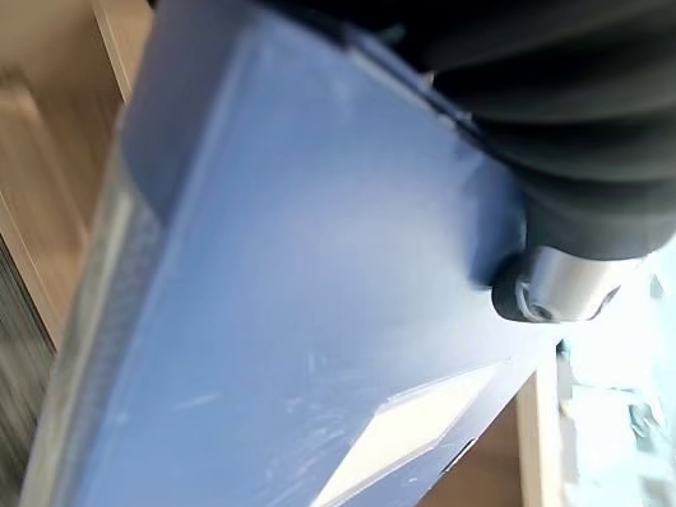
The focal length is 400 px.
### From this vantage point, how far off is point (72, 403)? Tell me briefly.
From where the picture was taken, point (72, 403) is about 7.2 cm away.

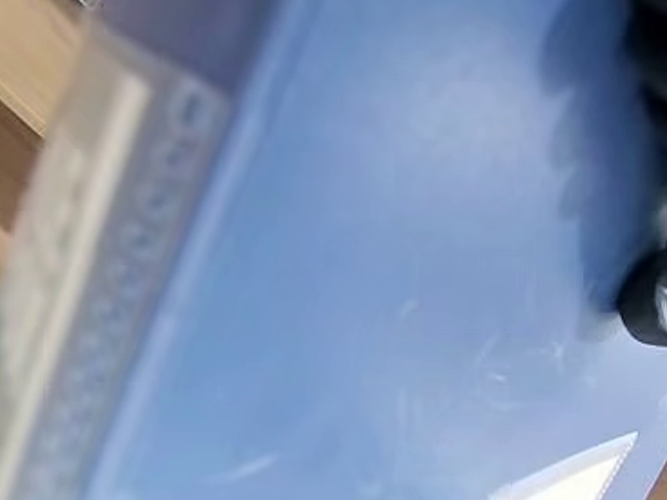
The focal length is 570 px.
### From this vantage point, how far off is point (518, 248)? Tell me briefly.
From where the picture was taken, point (518, 248) is about 8.2 cm away.

